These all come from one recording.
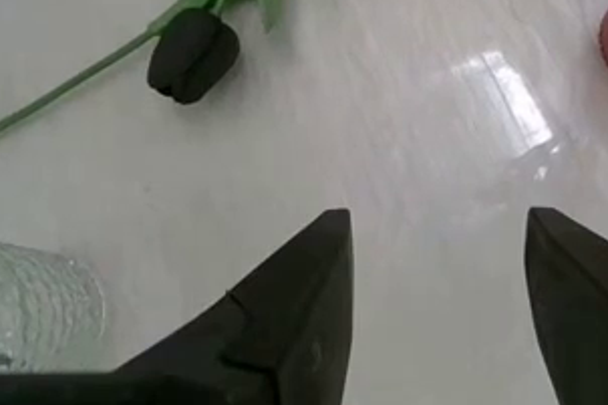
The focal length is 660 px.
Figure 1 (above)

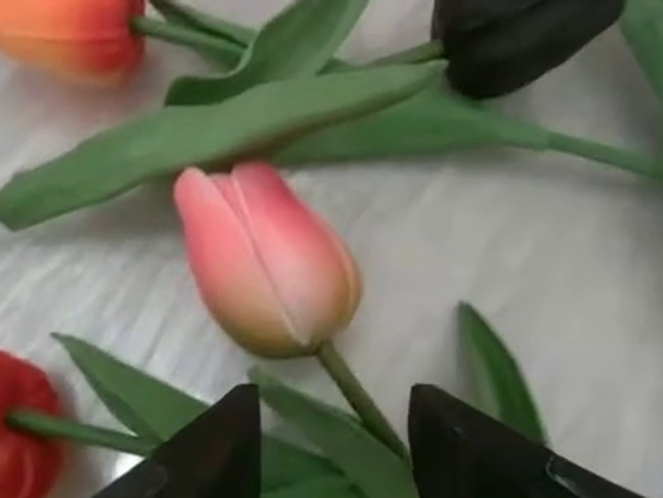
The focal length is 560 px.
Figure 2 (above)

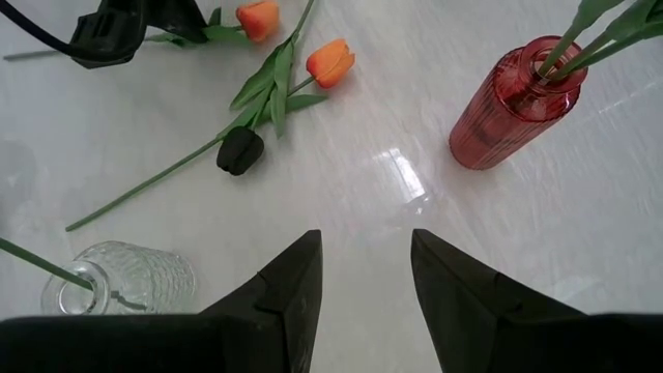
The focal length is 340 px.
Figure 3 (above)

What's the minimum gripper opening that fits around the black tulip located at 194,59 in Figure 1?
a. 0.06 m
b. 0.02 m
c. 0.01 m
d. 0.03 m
d
